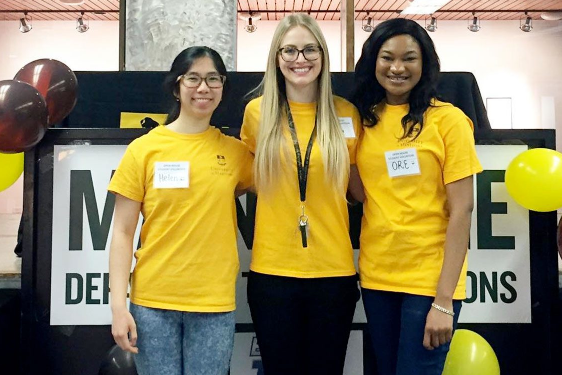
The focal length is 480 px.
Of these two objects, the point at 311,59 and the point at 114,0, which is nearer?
the point at 311,59

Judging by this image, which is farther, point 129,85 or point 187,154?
point 129,85

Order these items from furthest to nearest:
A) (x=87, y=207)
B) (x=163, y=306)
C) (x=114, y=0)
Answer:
(x=114, y=0) > (x=87, y=207) > (x=163, y=306)

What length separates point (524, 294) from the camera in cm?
201

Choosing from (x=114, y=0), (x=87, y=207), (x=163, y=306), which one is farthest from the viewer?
(x=114, y=0)

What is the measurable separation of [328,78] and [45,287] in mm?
1440

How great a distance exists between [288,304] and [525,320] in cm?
120

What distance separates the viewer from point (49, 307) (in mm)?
1987

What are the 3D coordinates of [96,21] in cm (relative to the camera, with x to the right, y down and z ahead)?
(-232, -208, 599)

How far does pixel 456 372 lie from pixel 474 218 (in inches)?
25.0

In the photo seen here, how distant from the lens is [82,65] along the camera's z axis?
20.1 ft

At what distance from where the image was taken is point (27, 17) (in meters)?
5.96

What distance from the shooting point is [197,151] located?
1.44 metres

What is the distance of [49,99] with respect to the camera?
197 cm

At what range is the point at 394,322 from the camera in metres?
1.45

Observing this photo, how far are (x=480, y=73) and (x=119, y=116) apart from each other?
17.8 feet

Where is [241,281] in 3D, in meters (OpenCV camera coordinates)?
(-0.17, 0.40, 2.03)

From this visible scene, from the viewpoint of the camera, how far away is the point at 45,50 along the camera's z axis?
6142 millimetres

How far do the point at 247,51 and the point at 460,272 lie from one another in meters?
4.85

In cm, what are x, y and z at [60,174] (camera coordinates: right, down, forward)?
(-93, -5, 202)

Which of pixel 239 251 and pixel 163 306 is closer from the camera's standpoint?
pixel 163 306

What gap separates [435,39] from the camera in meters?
5.93

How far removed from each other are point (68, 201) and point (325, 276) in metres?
1.21
